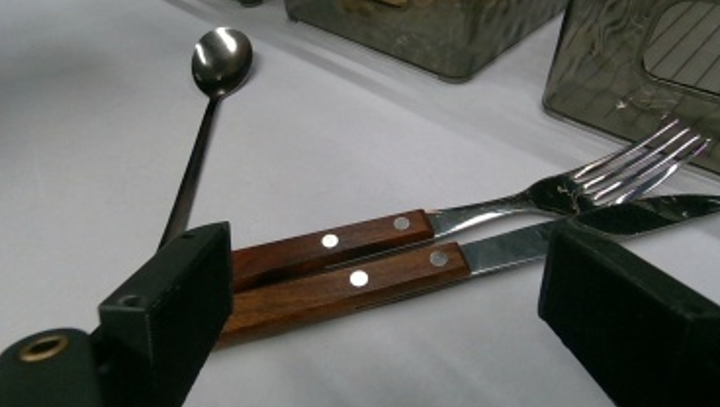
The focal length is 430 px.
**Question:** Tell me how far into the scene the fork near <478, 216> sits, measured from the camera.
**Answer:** ~16.3cm

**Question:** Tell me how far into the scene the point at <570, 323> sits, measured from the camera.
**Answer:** ~8.7cm

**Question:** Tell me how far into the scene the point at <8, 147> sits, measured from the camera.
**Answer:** ~22.2cm

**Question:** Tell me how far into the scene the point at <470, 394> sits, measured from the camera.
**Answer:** ~12.2cm

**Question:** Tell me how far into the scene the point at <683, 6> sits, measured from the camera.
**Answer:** ~15.0cm

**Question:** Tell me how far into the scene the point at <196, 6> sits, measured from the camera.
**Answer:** ~33.1cm

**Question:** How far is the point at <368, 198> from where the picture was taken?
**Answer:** ~17.7cm

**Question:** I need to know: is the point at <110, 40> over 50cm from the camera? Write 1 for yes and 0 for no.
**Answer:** 0

